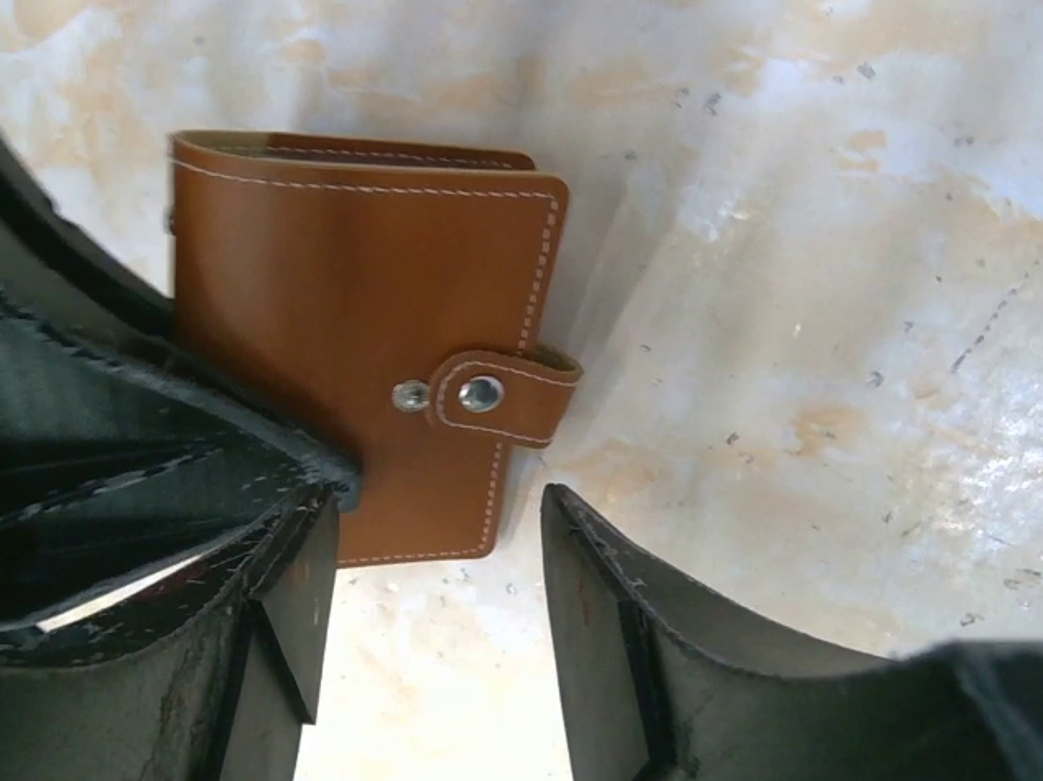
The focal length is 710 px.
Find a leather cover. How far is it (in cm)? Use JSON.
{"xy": [367, 247], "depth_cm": 13.2}
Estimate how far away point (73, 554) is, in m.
0.138
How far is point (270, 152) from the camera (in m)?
0.137
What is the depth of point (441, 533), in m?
0.182
